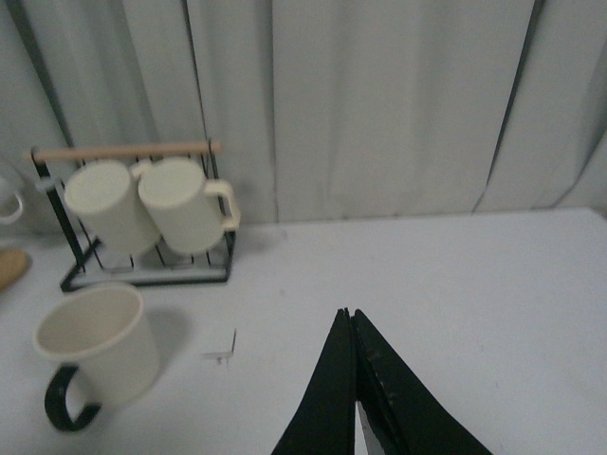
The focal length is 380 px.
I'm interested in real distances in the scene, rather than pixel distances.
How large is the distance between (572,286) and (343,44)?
428 mm

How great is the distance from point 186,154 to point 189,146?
0.069 feet

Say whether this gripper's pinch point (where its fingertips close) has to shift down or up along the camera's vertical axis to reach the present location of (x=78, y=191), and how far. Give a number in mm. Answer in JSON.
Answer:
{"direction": "up", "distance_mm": 67}

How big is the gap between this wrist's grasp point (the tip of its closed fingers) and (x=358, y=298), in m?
0.393

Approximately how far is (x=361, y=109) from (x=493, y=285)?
294 mm

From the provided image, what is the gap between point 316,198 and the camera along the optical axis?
1.992 ft

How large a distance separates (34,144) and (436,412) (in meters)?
0.622

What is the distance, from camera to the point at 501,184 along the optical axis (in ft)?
1.962

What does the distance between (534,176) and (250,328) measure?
1.612 ft

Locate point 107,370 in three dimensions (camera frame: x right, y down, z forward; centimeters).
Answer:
(-17.1, 12.0, 32.6)

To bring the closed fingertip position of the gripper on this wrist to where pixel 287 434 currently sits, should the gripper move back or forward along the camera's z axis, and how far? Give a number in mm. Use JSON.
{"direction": "back", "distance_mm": 40}

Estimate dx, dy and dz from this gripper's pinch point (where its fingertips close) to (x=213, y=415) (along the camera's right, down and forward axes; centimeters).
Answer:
(-9.3, 15.1, 25.3)

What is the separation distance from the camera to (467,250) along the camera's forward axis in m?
0.560

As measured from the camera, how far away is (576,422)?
337 mm

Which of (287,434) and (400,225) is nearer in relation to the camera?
(287,434)

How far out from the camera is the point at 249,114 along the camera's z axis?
0.510 meters

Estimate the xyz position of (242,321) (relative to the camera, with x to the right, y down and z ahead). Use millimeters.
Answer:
(-74, 108, 454)

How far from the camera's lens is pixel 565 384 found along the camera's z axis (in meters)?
0.369

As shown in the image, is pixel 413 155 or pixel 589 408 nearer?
pixel 589 408

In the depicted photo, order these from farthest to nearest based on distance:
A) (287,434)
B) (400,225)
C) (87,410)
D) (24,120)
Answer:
(400,225) → (24,120) → (87,410) → (287,434)

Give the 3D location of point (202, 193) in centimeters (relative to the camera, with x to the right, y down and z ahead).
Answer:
(-11.4, -4.3, 42.3)

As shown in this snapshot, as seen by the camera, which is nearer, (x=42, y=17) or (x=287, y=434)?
(x=287, y=434)

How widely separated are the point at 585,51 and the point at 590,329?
13.39 inches

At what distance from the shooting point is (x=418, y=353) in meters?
0.406

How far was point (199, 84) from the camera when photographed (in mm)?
474

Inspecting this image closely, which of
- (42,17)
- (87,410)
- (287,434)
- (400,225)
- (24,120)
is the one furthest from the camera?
(400,225)

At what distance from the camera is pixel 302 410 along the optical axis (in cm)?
6.5
